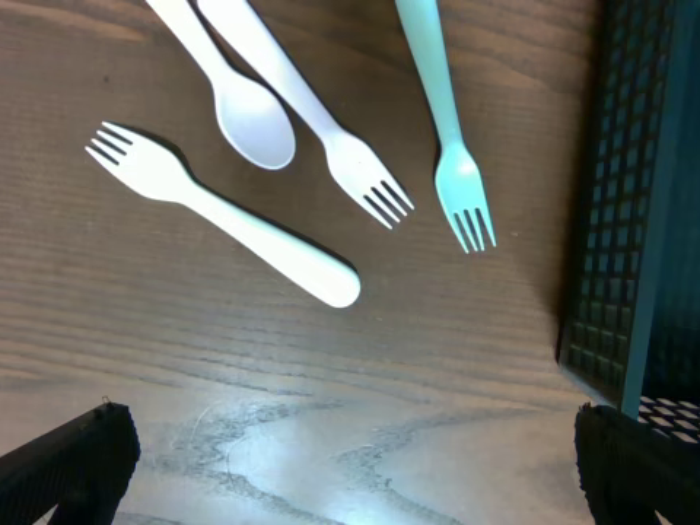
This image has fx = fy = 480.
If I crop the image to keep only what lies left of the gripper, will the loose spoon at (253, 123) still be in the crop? yes
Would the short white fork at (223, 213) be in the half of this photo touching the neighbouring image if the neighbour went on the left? yes
